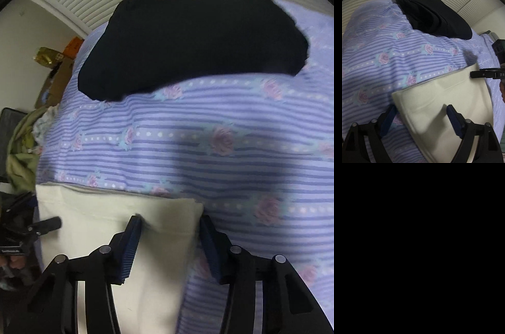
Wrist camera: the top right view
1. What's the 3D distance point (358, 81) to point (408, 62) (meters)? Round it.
0.08 meters
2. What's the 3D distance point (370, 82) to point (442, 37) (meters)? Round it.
0.18 meters
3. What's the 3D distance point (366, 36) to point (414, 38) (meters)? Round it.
0.10 meters
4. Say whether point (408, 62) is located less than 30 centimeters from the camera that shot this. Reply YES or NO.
YES
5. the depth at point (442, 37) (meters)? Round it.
0.17 meters
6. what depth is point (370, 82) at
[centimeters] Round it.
9 centimeters
